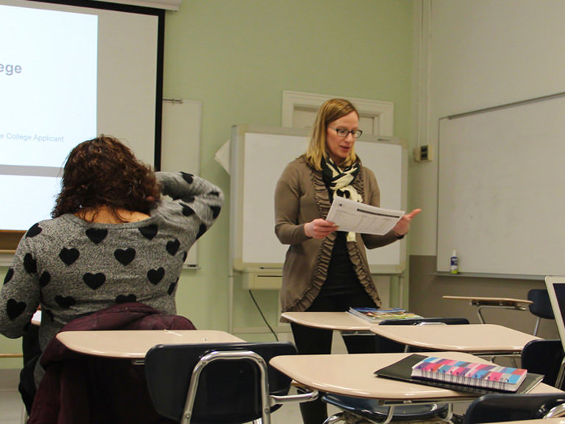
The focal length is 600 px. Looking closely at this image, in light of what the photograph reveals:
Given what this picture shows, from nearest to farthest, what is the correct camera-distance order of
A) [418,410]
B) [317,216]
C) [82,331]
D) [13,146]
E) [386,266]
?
[82,331] < [418,410] < [317,216] < [13,146] < [386,266]

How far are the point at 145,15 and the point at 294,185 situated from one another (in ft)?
8.59

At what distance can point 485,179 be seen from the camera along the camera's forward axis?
4.50 m

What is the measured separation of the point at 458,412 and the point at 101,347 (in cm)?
266

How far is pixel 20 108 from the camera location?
160 inches

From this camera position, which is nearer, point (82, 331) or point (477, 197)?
point (82, 331)

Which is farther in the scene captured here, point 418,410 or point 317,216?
point 317,216

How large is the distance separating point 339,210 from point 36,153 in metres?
2.75

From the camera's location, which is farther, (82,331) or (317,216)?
(317,216)

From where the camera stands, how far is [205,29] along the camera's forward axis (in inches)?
184

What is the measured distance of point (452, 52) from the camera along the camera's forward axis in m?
4.97

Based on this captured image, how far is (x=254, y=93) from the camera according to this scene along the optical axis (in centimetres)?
483

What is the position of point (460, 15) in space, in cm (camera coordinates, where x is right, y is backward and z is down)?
(145, -489, -159)

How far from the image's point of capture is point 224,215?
4.66 metres

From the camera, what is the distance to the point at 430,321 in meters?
2.15

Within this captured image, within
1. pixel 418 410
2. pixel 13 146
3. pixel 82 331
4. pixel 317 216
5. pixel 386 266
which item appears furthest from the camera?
pixel 386 266

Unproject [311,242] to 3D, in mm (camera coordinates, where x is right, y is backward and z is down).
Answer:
(113, -2342, 119)

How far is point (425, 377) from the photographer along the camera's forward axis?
124cm

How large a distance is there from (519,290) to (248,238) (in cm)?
195

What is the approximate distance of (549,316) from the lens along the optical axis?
350cm

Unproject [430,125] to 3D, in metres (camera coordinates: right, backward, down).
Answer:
(1.26, -5.13, -0.74)

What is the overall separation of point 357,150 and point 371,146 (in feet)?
0.46

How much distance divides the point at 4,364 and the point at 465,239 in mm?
3453
